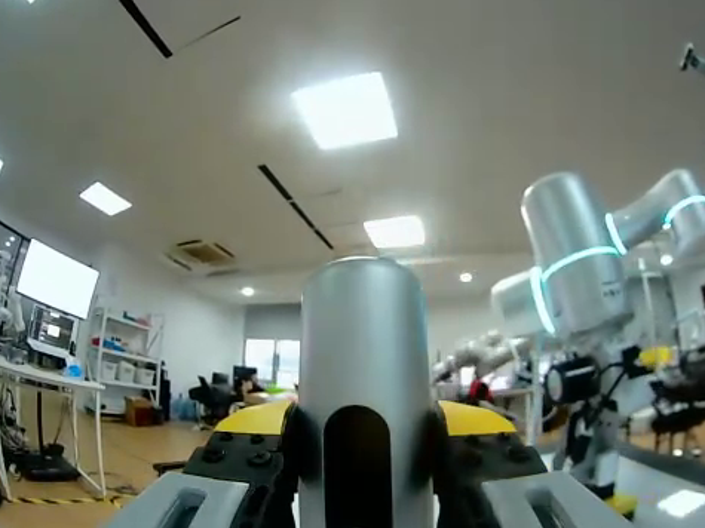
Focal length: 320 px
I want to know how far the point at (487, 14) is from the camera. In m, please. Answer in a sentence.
The photo places the point at (487, 14) at a depth of 1.21 m.
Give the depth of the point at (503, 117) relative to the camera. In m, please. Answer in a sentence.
From the lens, the point at (503, 117) is about 1.93 m away.
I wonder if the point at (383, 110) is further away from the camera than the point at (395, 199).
no
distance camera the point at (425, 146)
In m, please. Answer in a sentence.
From where the picture was taken, the point at (425, 146) is about 2.31 m away.
